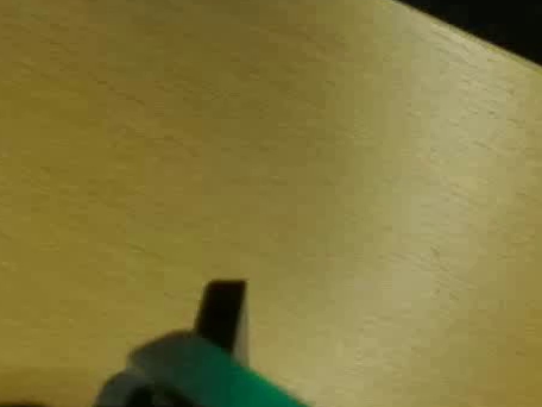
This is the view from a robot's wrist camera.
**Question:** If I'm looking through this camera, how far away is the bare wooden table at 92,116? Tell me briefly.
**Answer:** About 42.1 cm from the camera.

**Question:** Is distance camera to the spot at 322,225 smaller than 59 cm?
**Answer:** Yes

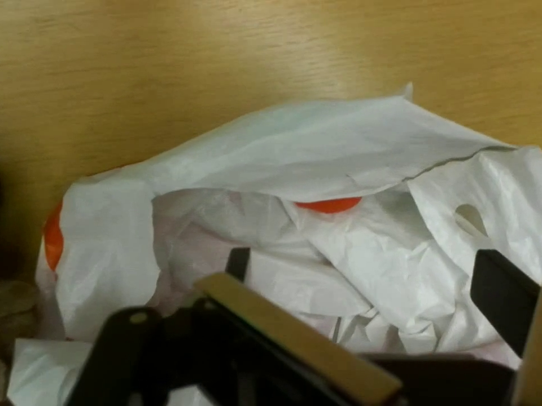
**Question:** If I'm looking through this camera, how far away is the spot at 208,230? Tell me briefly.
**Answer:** About 28.0 cm from the camera.

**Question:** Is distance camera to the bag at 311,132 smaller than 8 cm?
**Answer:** No

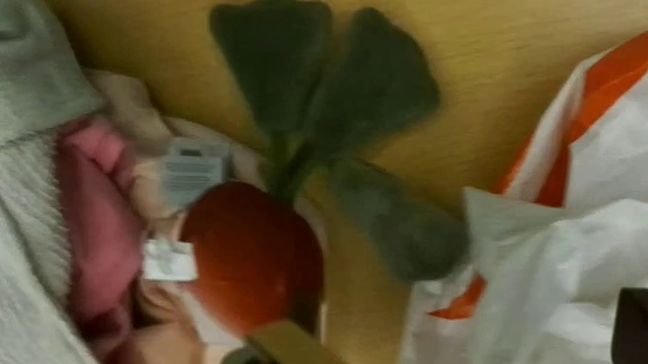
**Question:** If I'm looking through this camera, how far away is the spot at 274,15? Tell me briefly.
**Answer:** About 34.3 cm from the camera.

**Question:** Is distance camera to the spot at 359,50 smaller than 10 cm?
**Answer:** No

